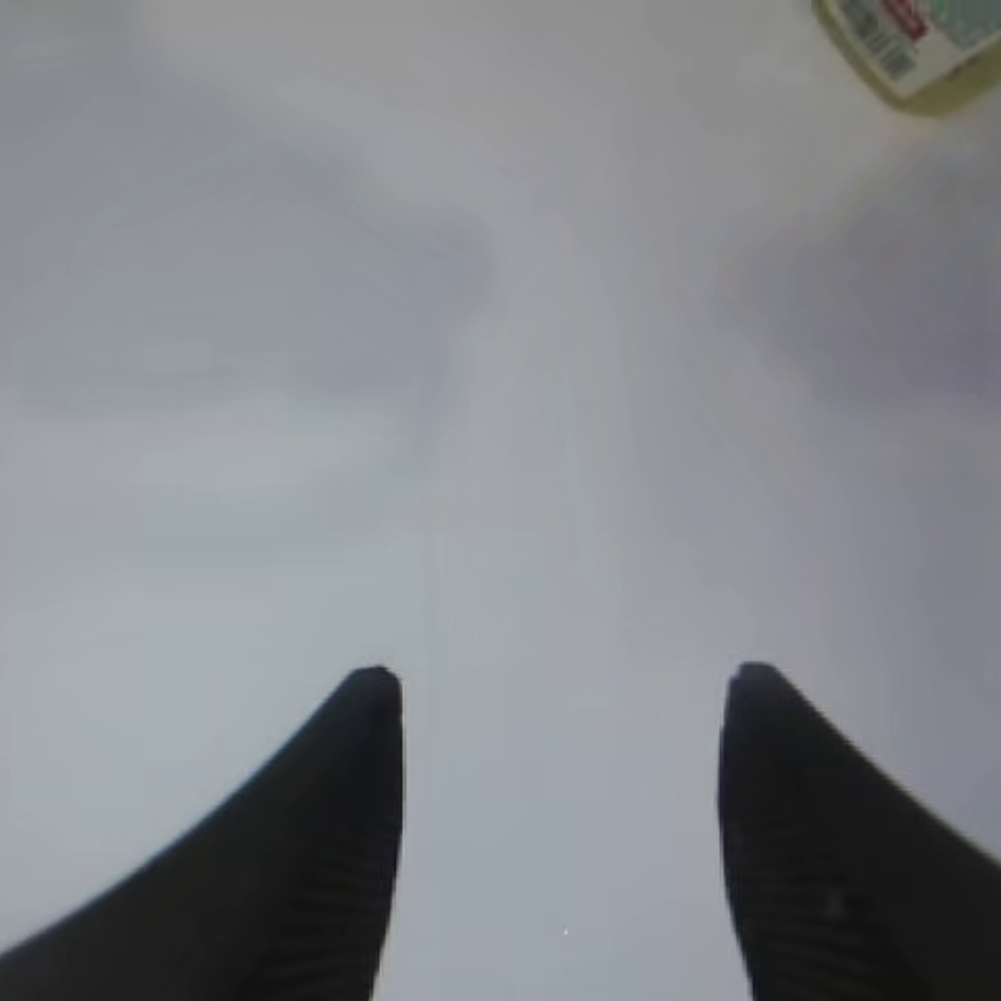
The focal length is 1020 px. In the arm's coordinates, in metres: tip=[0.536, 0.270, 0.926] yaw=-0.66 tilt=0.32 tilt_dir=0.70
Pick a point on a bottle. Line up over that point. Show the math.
Bottle: at (931, 53)
Going straight down, the gripper lands at: (516, 560)
Gap right in the picture ≈ 0.090 m
Gap up in the picture ≈ 0.118 m
Picture right, in the arm's axes = (cos(yaw), sin(yaw)) = (cos(-0.66), sin(-0.66)) = (0.790, -0.613)
Picture up, in the arm's axes = (-sin(yaw), cos(yaw)) = (0.613, 0.790)
Move = gap right × picture right + gap up × picture up = 0.090 × (0.790, -0.613) + 0.118 × (0.613, 0.790) = (0.143, 0.038) m
New position = tip + move = (0.536, 0.270) + (0.143, 0.038) = (0.679, 0.308) m
Distance to move = √(0.143² + 0.038²) = 0.148 m
Lined up before moving (within 0.02 m)? 0.148 ≥ 0.02, so no
